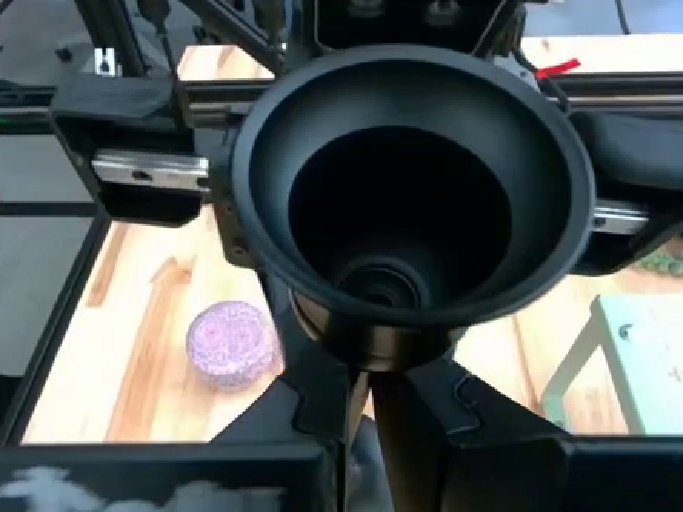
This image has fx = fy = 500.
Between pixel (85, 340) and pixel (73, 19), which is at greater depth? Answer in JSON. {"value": "pixel (73, 19)"}
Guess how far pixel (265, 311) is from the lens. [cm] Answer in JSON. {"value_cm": 41.7}
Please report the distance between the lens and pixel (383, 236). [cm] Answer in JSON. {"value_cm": 9.6}
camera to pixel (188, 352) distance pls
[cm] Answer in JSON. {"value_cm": 35.6}
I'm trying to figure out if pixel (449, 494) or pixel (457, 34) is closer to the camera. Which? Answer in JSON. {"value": "pixel (449, 494)"}
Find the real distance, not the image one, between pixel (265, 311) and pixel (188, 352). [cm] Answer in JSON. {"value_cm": 8.0}
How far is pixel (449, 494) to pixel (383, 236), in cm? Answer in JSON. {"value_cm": 4.9}
